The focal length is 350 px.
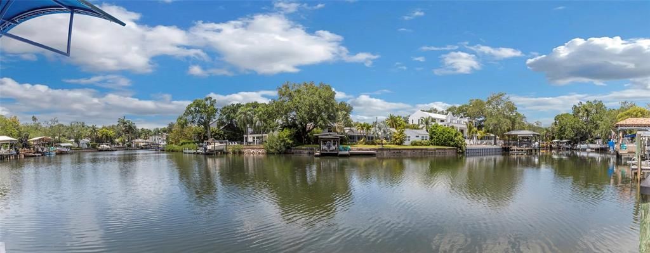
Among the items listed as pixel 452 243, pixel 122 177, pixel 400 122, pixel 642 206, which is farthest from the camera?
pixel 400 122

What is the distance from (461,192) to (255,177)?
14.3 metres

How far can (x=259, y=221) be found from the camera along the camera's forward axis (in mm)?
13094

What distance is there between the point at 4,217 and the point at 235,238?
10.1 meters

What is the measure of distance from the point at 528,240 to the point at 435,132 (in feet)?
161

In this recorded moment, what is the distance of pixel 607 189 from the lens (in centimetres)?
2005

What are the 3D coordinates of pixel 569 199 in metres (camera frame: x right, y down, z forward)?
(12.26, 3.66, 17.42)

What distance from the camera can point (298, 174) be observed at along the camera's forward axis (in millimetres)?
28031

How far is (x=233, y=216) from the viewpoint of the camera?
1388 cm

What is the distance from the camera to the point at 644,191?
426cm

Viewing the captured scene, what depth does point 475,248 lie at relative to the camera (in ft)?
33.8

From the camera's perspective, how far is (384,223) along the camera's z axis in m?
12.9

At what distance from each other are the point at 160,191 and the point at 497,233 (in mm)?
17373

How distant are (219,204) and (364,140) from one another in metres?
50.4

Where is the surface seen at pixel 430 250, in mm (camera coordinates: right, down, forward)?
(3090, 3619, 10164)

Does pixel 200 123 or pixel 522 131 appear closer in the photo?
pixel 522 131

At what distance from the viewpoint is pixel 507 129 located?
72.1 metres

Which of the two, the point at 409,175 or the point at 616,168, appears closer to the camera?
the point at 409,175

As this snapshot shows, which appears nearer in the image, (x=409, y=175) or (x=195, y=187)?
(x=195, y=187)

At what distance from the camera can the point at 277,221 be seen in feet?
42.9

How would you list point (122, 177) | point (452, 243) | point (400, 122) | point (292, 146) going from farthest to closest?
point (400, 122), point (292, 146), point (122, 177), point (452, 243)

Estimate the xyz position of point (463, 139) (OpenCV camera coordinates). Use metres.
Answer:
(22.77, 2.20, 57.34)

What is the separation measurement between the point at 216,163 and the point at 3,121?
49369 millimetres
